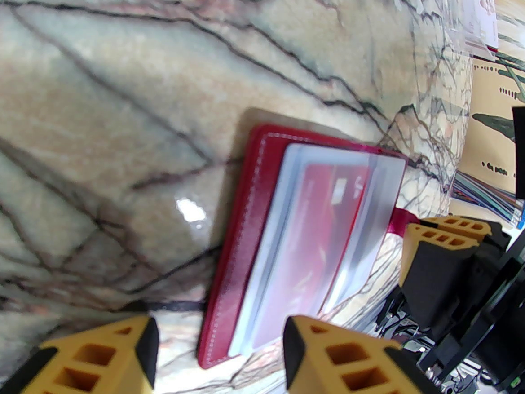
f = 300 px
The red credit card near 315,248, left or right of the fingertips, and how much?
4.8 centimeters to the right.
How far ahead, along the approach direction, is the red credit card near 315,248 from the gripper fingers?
3.4 centimeters.
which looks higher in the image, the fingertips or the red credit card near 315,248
The red credit card near 315,248.
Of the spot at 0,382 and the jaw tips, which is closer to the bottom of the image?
The spot at 0,382.
